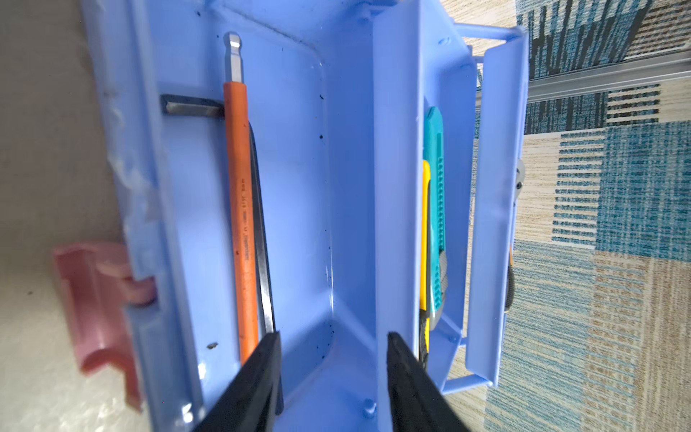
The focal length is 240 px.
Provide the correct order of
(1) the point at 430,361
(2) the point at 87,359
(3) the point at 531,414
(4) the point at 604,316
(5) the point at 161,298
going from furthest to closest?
(3) the point at 531,414
(4) the point at 604,316
(1) the point at 430,361
(2) the point at 87,359
(5) the point at 161,298

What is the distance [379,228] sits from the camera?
0.416ft

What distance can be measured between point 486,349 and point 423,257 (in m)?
0.097

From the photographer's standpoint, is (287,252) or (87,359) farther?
(287,252)

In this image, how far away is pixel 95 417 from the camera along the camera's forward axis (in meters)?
0.106

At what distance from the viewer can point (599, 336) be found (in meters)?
0.440

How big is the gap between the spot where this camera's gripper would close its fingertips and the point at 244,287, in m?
0.070

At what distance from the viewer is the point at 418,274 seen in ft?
0.384

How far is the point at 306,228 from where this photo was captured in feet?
0.630

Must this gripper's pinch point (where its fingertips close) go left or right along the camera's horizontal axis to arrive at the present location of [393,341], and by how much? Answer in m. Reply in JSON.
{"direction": "right", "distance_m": 0.023}

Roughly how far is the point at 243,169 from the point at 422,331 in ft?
0.459

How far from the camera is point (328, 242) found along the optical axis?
213 mm

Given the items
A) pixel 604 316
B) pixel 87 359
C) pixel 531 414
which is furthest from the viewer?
pixel 531 414

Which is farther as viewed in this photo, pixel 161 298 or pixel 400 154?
pixel 400 154

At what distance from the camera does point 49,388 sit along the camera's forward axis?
0.095 m

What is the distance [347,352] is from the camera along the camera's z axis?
22.0 centimetres

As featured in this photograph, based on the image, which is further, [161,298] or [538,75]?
[538,75]

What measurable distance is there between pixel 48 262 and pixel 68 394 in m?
0.053

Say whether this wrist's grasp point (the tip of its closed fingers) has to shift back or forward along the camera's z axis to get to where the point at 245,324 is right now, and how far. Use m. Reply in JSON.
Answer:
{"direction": "forward", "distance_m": 0.053}

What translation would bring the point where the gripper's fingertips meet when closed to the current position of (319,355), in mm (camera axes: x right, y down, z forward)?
(-10, 71, 121)

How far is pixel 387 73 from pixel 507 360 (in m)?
0.651

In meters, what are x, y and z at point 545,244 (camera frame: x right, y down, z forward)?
(0.439, 0.068, 0.495)

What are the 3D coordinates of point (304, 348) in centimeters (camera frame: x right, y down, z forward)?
(-2.3, 10.8, 20.0)

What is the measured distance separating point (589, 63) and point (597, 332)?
0.461 m

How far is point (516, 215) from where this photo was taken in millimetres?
529

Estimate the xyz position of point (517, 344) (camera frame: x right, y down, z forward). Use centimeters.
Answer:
(39.3, 26.8, 51.2)

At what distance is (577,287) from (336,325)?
0.524 metres
